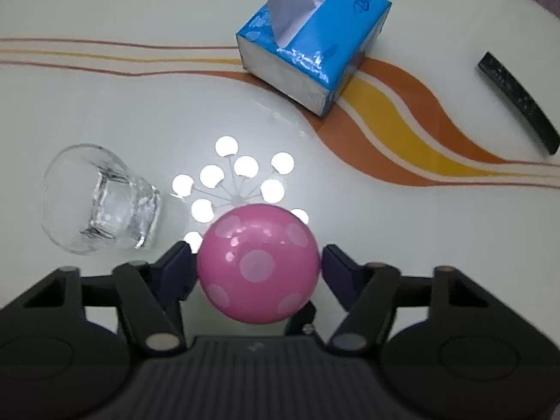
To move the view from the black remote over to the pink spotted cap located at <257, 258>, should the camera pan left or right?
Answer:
left
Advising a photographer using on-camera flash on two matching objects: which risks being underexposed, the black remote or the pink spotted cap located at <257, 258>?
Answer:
the black remote
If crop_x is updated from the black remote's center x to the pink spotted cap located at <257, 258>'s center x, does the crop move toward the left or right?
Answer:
left
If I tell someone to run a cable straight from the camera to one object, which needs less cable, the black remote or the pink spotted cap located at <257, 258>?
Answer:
the pink spotted cap
